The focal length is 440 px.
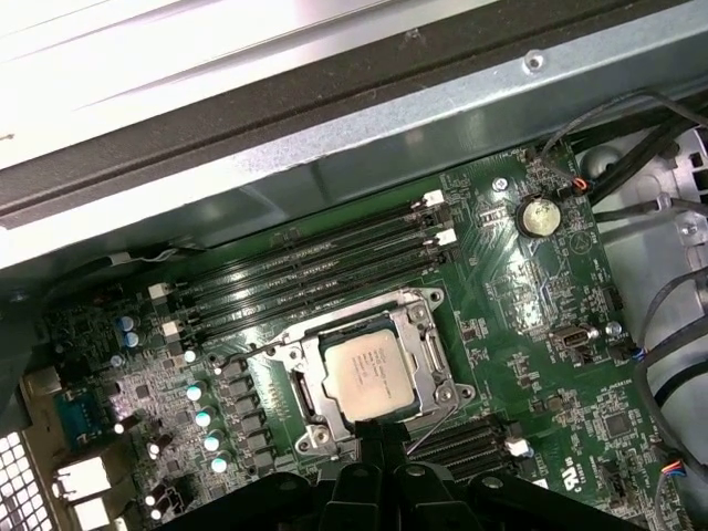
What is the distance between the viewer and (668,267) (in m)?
0.252

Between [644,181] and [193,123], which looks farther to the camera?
[644,181]

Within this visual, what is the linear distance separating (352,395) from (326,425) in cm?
2.3

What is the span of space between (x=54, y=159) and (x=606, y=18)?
0.115 m

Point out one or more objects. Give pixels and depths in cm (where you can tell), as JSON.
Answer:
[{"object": "thin wire lever", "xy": [420, 440]}, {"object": "cpu cover", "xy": [426, 333], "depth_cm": 23.3}]

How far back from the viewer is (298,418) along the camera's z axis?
24.0 centimetres

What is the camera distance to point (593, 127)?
25.0cm

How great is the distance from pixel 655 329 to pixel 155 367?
0.286m

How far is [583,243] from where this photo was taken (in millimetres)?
237

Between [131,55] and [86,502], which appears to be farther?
[131,55]

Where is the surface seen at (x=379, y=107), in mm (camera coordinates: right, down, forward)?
(5, -33, 88)

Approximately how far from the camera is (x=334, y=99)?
3.44 inches

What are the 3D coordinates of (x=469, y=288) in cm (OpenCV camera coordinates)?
(6.3, 0.9, 23.8)

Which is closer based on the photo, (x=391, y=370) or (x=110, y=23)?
(x=391, y=370)

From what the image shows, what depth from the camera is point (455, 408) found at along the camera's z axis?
0.769 feet

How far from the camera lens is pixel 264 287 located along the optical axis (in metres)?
0.236

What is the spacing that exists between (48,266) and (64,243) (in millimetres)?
94

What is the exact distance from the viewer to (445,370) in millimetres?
233
